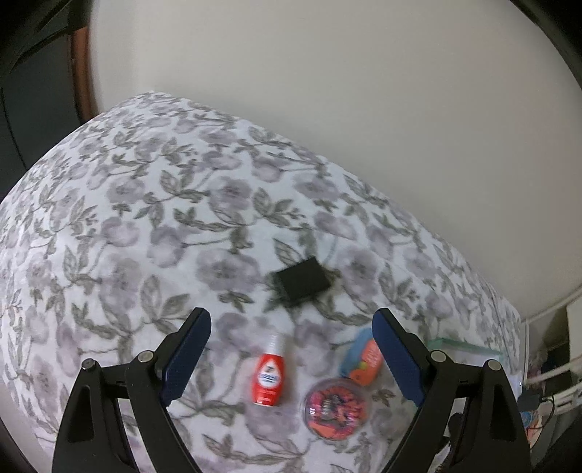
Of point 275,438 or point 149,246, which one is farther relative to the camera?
point 149,246

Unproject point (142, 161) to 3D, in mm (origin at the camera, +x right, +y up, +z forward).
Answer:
(-259, 157, 308)

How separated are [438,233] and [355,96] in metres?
0.32

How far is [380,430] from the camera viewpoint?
192 millimetres

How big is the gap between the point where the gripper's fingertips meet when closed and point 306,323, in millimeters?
127

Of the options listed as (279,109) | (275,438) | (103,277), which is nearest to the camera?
(275,438)

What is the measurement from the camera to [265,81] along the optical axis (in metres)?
0.36

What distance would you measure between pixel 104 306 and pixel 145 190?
0.599 ft

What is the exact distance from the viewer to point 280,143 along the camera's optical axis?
406 mm

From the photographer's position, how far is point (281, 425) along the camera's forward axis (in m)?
0.18

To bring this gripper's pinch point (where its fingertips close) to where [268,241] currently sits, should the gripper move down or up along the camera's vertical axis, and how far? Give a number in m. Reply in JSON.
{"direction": "up", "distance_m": 0.046}

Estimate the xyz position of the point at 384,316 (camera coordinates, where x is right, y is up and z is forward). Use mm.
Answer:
(46, -32, 98)

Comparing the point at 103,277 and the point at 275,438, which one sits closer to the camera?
the point at 275,438

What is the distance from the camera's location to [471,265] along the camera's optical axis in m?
0.38

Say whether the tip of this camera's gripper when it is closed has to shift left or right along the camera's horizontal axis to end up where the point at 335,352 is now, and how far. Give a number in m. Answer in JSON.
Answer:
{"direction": "right", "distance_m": 0.053}

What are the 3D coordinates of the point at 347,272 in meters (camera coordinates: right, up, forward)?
(0.077, -0.030, 0.293)

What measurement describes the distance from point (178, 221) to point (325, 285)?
205 millimetres

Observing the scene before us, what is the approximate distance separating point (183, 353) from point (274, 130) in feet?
1.52

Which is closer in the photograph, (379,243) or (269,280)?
(269,280)

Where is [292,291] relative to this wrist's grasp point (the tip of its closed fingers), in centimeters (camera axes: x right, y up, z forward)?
(0.3, -0.9, 10.3)

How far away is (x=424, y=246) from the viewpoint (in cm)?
36.1

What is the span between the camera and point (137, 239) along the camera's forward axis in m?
0.24

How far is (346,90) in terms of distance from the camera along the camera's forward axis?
12.28 inches

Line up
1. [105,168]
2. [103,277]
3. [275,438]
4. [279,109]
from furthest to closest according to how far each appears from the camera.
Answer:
1. [279,109]
2. [105,168]
3. [103,277]
4. [275,438]

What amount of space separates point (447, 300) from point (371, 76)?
0.41 metres

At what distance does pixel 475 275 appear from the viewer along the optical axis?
1.214ft

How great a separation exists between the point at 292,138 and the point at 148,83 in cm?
54.9
